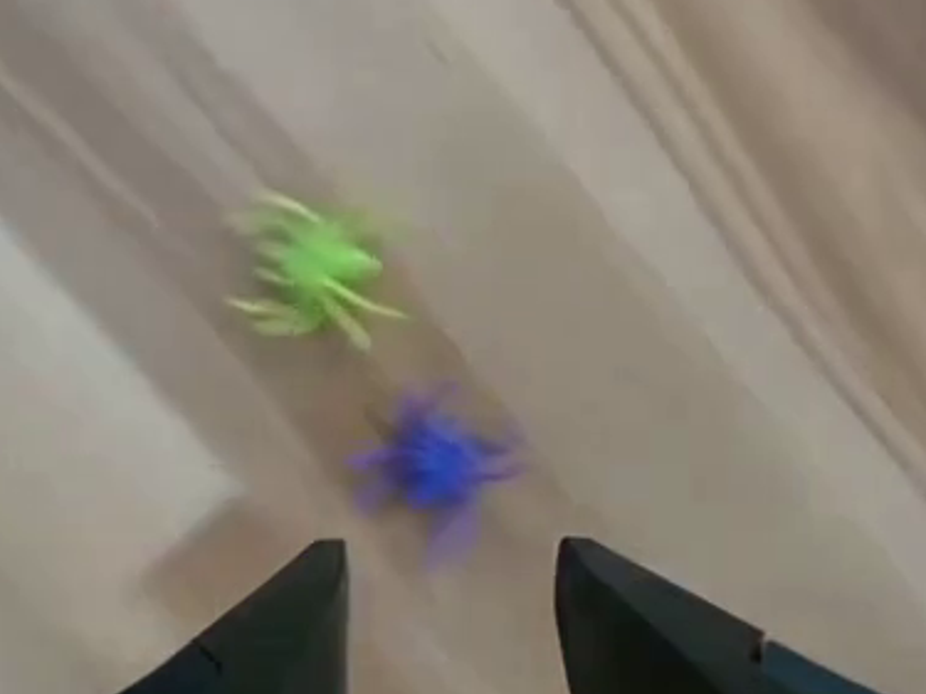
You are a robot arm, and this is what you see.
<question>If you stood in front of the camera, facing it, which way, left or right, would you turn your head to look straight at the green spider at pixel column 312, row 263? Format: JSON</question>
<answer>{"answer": "right"}</answer>
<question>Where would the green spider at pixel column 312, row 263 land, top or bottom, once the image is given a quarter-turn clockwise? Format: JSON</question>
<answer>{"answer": "top"}</answer>
